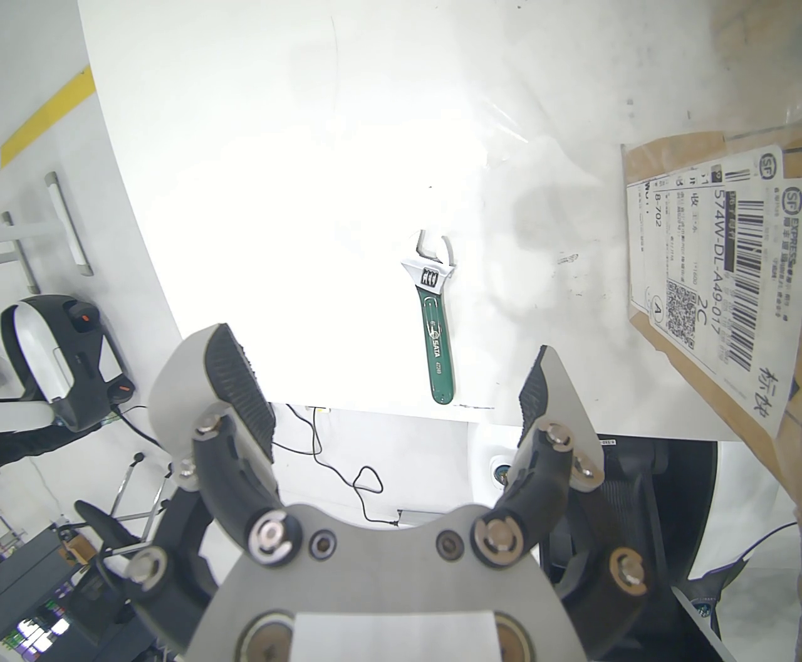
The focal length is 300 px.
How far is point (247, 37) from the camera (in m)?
0.213
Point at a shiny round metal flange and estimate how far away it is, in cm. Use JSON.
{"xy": [268, 640], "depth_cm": 4.5}
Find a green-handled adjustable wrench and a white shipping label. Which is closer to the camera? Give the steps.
Green-handled adjustable wrench: at (427, 269), depth ≈ 23.5 cm
White shipping label: at (714, 231), depth ≈ 9.3 cm
Compare the depths: 9.3 < 23.5
Closer: white shipping label
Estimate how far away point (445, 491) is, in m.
1.150
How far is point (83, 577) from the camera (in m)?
1.494
